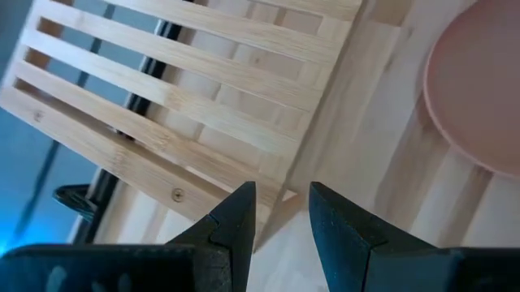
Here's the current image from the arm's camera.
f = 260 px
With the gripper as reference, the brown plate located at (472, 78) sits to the right.
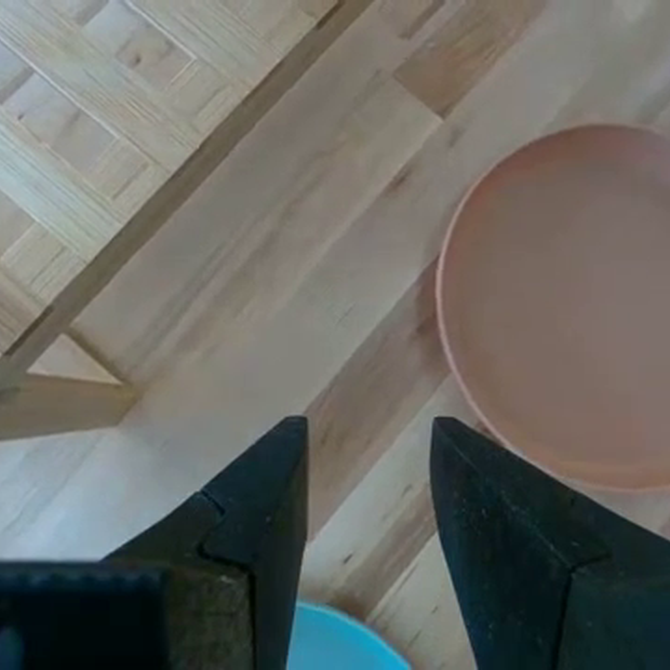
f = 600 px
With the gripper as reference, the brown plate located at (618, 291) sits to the right.
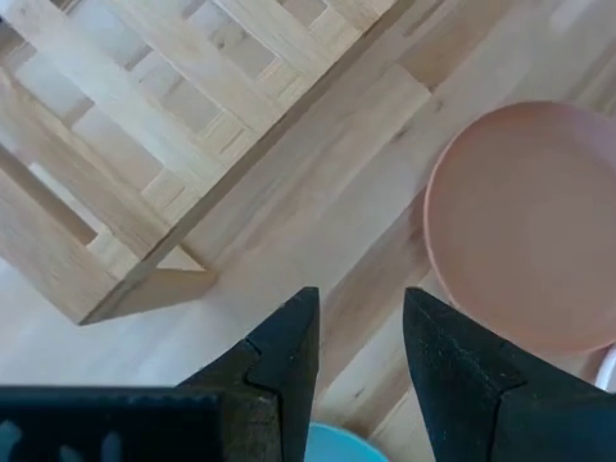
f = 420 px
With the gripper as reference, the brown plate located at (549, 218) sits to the right.
